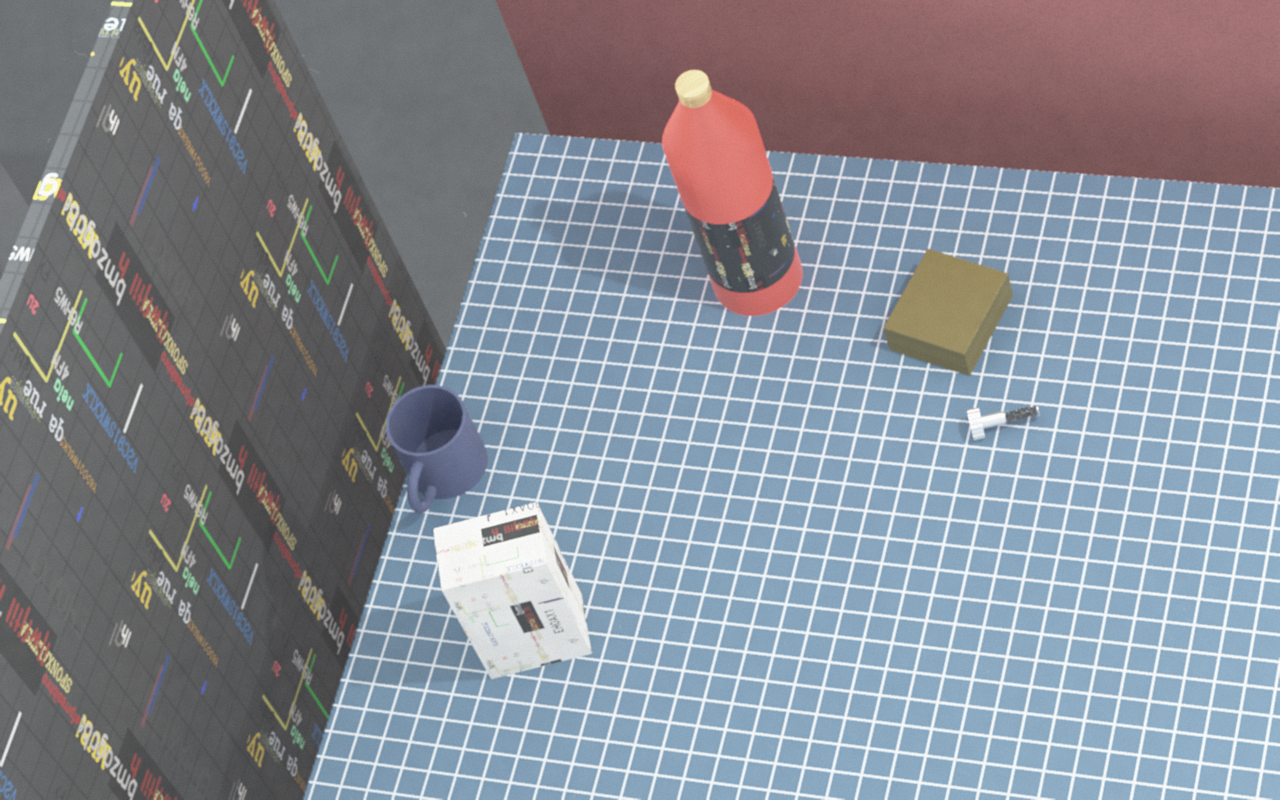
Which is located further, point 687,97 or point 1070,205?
point 1070,205

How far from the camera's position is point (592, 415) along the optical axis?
10.395ft

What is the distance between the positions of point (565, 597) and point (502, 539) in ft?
0.282

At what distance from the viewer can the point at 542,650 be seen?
3010mm

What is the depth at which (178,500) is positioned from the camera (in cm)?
319.5

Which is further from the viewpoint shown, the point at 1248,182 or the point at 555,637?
the point at 1248,182

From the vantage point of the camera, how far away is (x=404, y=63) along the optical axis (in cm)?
462.4

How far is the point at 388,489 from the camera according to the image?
3.696 metres

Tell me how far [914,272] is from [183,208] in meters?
0.695

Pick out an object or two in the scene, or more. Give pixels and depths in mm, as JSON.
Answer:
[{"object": "bolt", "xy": [996, 419], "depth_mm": 3044}, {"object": "mug", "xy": [435, 444], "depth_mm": 3186}]

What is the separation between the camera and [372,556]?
3.670 meters

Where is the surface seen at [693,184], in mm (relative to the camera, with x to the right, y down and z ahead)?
(49, -196, 3016)

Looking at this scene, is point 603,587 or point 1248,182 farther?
point 1248,182

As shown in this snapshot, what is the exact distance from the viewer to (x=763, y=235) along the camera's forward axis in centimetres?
309.2

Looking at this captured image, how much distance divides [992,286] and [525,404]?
463 mm

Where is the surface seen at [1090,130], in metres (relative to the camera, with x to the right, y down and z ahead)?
(0.443, -0.265, 3.259)

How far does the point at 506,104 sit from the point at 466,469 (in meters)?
1.491

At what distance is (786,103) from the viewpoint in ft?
10.979
